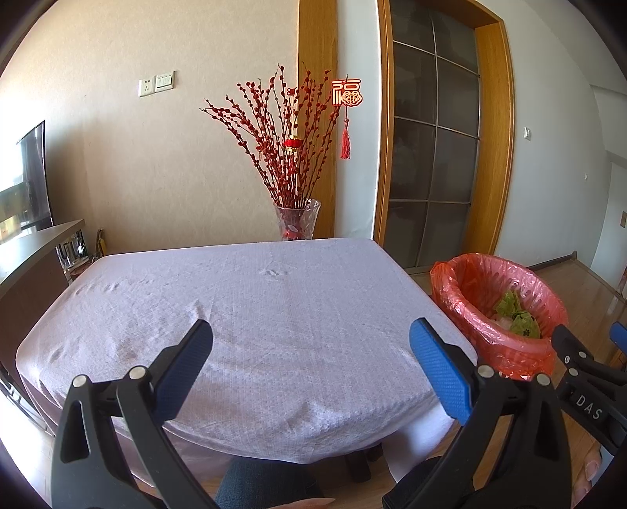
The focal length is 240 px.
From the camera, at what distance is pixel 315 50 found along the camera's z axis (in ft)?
2.283

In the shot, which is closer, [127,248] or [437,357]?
[437,357]

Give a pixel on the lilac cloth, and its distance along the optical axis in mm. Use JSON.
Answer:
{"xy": [242, 305], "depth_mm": 319}

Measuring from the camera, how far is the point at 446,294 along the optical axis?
13.06 inches

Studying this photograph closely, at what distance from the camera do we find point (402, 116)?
1149 millimetres

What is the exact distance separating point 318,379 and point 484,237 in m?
1.714

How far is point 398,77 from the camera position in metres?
1.029

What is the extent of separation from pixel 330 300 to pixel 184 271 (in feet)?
0.870

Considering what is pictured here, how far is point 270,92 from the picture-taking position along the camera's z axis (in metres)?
0.767

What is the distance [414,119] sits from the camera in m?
1.166

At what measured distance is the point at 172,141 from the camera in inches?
30.60

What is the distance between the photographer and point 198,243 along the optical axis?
99.7 cm

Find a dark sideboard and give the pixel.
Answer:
(27, 266)

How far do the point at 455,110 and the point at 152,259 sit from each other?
176.9 centimetres

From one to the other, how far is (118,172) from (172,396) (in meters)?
1.151

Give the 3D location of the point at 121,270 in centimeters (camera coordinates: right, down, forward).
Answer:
(-39.6, 3.1, 38.7)

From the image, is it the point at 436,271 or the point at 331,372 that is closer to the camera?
the point at 331,372

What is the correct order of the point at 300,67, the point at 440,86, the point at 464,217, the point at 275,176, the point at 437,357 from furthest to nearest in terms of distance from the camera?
the point at 464,217
the point at 440,86
the point at 300,67
the point at 275,176
the point at 437,357

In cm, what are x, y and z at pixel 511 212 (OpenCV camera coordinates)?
(142.5, -31.4, 126.4)
